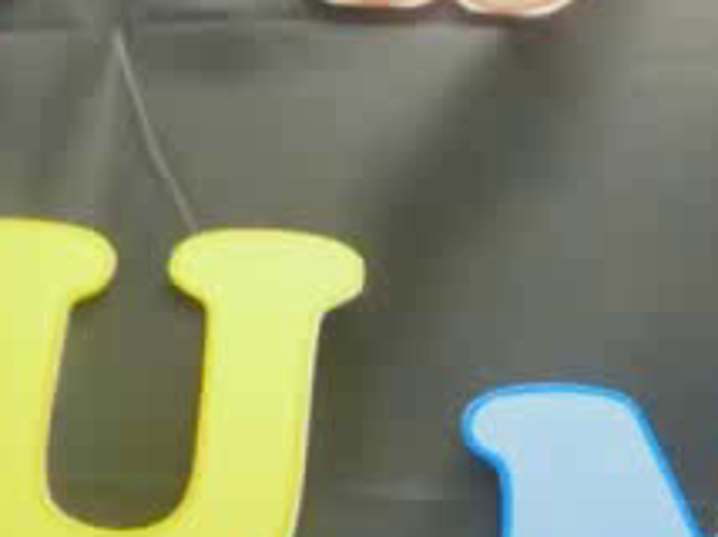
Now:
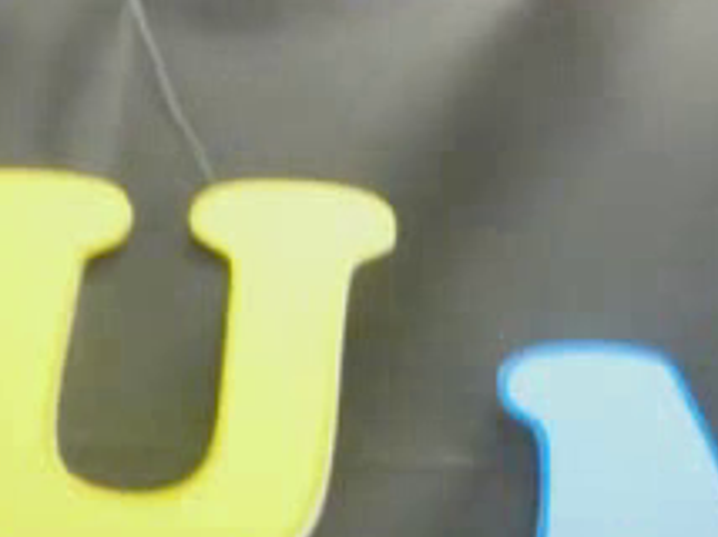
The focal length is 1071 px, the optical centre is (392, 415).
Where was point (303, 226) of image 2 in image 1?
[277, 273]
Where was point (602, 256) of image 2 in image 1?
[571, 295]
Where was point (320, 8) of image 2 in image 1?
[298, 51]
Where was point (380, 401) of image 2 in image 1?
[357, 436]
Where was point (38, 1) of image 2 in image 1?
[28, 46]
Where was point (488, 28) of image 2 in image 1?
[461, 69]
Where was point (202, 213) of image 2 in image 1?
[181, 261]
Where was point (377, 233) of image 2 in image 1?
[348, 279]
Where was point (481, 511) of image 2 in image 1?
out of view
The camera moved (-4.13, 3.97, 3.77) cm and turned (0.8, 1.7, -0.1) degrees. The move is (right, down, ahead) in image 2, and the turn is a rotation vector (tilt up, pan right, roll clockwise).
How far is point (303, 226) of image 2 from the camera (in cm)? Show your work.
Match in image 1: (277, 273)
Lens distortion: too large to triangulate
Depth ≈ 70.8 cm
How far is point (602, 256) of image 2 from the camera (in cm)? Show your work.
Match in image 1: (571, 295)
Lens distortion: too large to triangulate
Depth ≈ 73.1 cm
